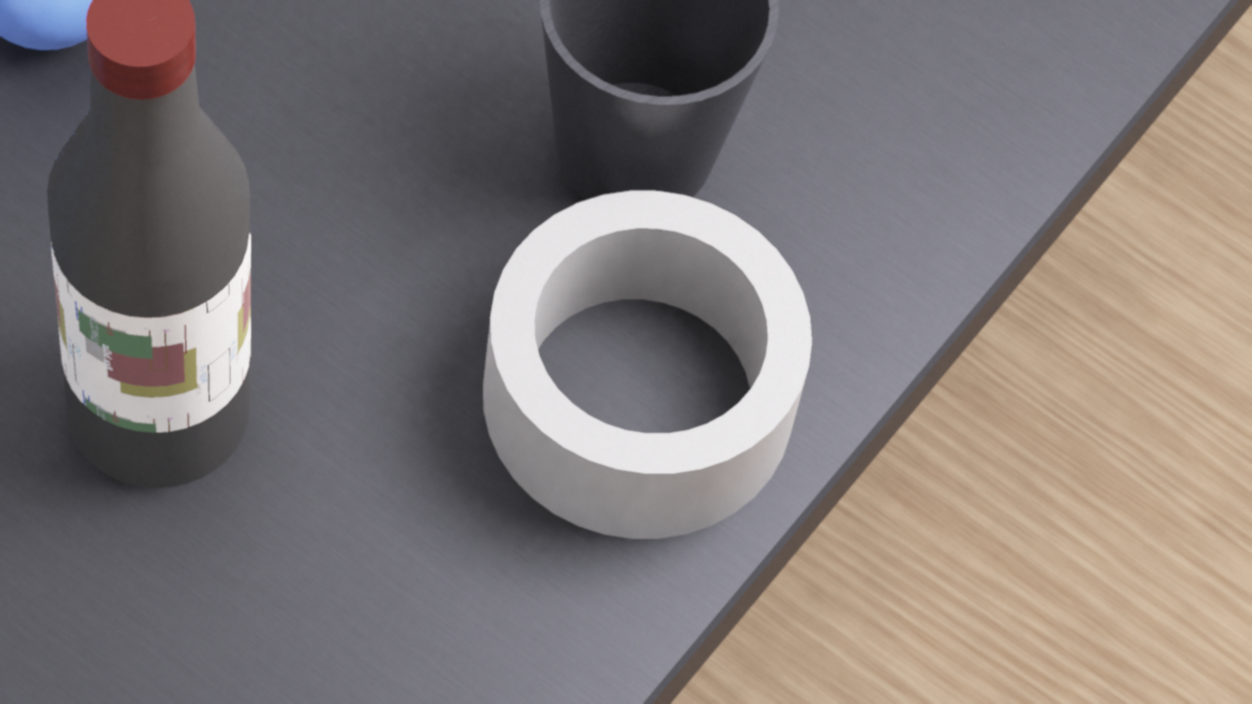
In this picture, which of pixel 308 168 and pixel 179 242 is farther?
pixel 308 168

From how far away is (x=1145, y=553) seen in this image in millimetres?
2056

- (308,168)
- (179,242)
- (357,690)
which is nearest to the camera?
(179,242)

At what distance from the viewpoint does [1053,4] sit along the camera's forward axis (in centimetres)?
137.0

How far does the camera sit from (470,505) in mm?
1255

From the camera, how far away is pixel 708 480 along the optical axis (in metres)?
1.23

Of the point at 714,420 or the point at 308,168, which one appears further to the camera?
the point at 308,168

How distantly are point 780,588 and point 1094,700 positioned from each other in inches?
6.88

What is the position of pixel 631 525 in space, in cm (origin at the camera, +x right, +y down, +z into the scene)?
(0.2, 5.6, 124.6)

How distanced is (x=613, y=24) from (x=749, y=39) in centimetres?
5.7

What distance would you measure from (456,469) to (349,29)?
17.5 centimetres

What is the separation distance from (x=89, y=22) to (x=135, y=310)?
4.57 inches

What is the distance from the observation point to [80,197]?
1.12m

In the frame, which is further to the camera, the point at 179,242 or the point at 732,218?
the point at 732,218

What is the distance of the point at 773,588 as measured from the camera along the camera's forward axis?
2.03 m

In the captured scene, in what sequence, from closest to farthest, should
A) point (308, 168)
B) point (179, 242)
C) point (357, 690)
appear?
1. point (179, 242)
2. point (357, 690)
3. point (308, 168)

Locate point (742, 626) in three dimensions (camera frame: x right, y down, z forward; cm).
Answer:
(6.1, 14.4, 201.6)

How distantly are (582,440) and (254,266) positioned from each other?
14.6 centimetres

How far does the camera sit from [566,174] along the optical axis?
1313 millimetres

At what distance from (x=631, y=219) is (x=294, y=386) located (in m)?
0.12

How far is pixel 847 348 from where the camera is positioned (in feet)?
4.25

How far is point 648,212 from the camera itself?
1258 mm

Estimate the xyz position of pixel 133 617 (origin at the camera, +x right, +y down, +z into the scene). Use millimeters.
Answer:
(-158, 85, 1226)
